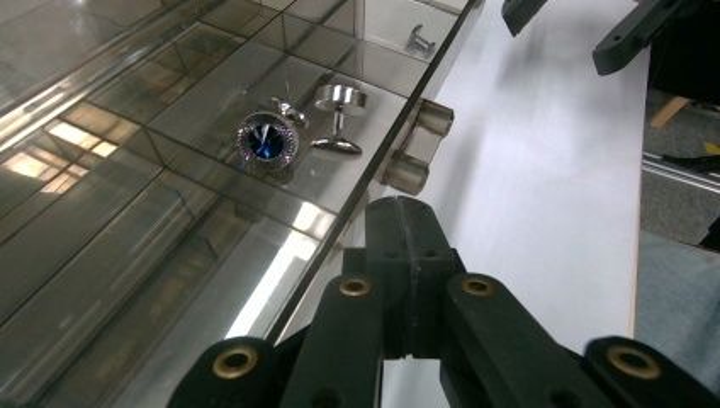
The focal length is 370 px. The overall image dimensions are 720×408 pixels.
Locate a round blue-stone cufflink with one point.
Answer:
[270, 140]

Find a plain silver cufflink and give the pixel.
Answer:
[340,114]

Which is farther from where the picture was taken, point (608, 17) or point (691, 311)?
point (608, 17)

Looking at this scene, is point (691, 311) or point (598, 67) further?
point (691, 311)

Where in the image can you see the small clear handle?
(416, 148)

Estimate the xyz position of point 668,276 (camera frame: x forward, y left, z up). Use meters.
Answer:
(0.278, -0.234, -0.055)

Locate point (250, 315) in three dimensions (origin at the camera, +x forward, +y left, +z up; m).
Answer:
(0.156, 0.047, -0.047)

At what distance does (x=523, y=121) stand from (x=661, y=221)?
1.030 metres

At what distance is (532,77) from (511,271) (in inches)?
6.51

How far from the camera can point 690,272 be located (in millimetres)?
280

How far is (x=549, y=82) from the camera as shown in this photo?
272mm

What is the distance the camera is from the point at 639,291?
272 mm

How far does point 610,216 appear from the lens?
0.207 meters

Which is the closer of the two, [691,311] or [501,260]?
[501,260]

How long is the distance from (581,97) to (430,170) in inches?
5.57

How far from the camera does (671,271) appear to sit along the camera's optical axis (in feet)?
0.919

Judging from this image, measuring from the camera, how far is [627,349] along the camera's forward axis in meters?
0.056

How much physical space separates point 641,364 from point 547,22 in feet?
1.133

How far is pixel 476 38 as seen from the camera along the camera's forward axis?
0.982 feet

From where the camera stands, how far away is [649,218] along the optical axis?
3.252 ft
